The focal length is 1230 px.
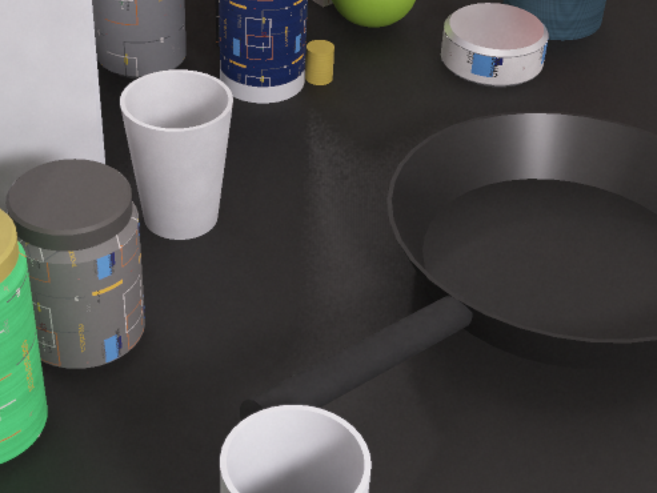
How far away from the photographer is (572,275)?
2.677ft

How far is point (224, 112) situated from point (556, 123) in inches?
10.09

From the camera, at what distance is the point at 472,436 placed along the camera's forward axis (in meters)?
0.71

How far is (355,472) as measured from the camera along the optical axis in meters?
0.60

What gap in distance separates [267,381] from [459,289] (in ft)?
0.48

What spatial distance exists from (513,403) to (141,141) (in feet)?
0.92

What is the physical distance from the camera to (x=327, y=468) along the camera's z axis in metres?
0.62

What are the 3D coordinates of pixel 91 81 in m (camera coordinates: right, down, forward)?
(-0.148, -0.103, 0.759)

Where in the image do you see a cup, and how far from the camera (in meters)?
[177, 156], 0.777 meters

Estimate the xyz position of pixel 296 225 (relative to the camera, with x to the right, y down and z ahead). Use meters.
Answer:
(-0.022, -0.014, 0.849)

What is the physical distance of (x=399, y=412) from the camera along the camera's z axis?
71.9 cm

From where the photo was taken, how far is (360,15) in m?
1.03

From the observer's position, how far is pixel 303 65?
38.27 inches

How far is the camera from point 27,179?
0.70 meters
